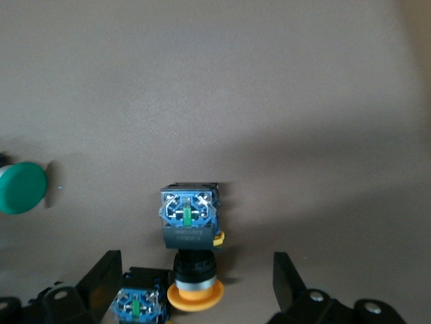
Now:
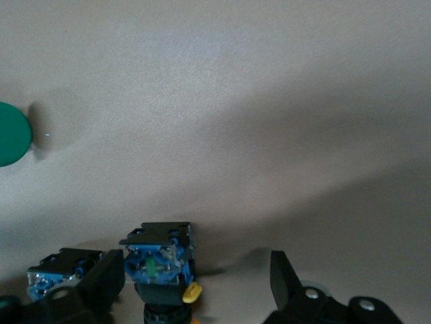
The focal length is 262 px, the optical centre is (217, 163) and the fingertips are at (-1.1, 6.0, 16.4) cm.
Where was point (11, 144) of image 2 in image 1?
[30, 195]
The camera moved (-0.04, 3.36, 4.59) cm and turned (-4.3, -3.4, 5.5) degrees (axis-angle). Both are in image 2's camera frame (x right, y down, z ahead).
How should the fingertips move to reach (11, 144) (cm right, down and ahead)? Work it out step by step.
Same point in image 1: (30, 195)
Lens distortion: small
Without the rotation = (30, 195) rotated by (4.3, 3.4, -5.5) degrees = (57, 191)
Parallax in y = 191 - 144 = 47 px
Pixels from centre = 191 - 163 = 28 px
Depth = (focal length * move down - pixels from centre * move ahead) / parallax = (262 * 3.36 - 28 * 4.59) / 47 = (880.32 - 128.52) / 47 = 751.8 / 47 = 16.0 cm
Right of the camera: about -12.8 cm
Down from the camera: about -1.1 cm
Offset = (right, down, depth) - fingertips = (-12.8, -1.1, 16.0) - (-1.1, 6.0, 16.4) = (-11.7, -7.1, -0.4) cm
Would the fingertips close on that exact spot? no
